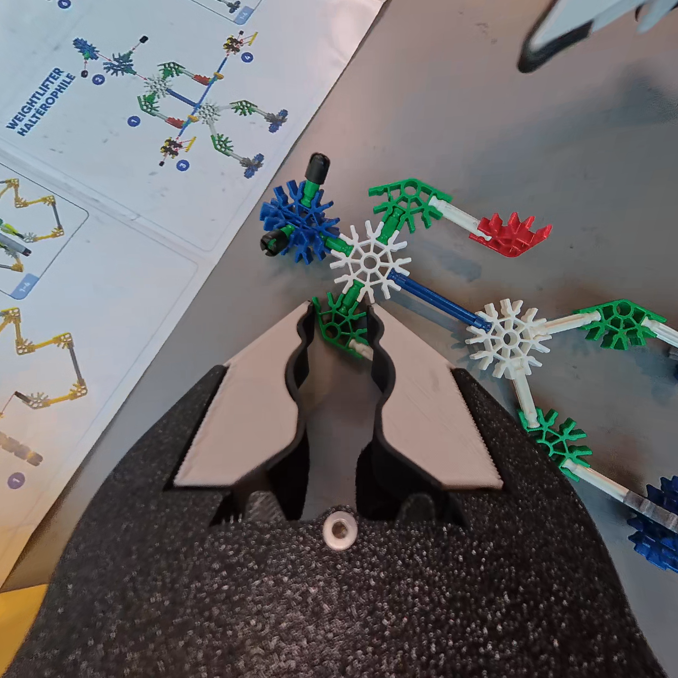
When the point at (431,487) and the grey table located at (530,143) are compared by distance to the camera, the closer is the point at (431,487).
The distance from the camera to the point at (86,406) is 15 centimeters.
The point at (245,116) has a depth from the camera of 17 centimeters.
